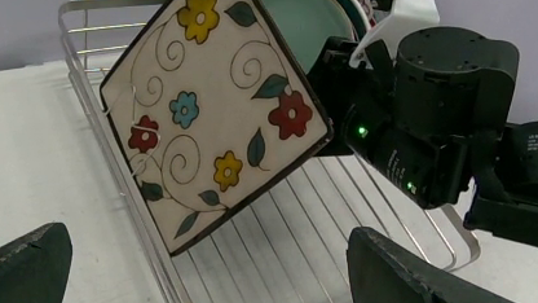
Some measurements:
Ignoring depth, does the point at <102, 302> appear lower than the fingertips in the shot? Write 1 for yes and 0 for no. 1.
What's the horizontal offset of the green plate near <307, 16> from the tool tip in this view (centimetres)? 8.8 centimetres to the right.
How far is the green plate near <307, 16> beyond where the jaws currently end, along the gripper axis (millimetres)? 383 millimetres in the pointing direction.
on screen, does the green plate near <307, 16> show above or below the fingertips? The green plate near <307, 16> appears above the fingertips in the photo.
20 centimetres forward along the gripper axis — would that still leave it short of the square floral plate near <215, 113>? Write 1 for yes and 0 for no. 1
